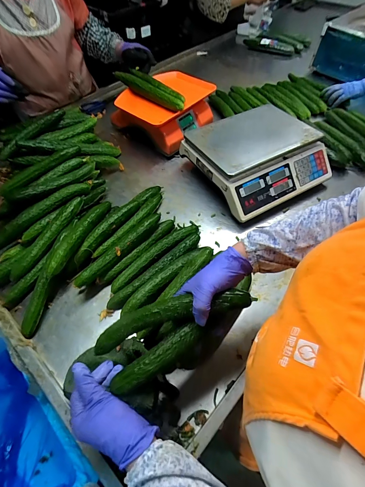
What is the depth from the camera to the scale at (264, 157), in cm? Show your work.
Edge pixels: (211, 181), (316, 128)
True size parallel to the image plane ≈ 33.4 cm
Size in the image = sqrt((316 - 211)^2 + (181 - 128)^2) = 118 px
Focal length ≈ 250 px
Distance = focal length * true size / size in the image = 250 * 33.4 / 118 = 70.8 cm
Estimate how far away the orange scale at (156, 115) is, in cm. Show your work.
Edge pixels: (111, 116), (213, 116)
True size parallel to the image plane ≈ 35.1 cm
Size in the image = 213 - 111 = 102 px
Distance = focal length * true size / size in the image = 250 * 35.1 / 102 = 86.0 cm
